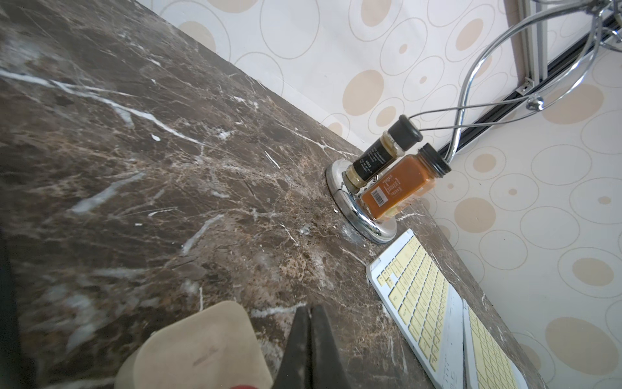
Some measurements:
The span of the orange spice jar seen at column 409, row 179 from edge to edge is 45 millimetres.
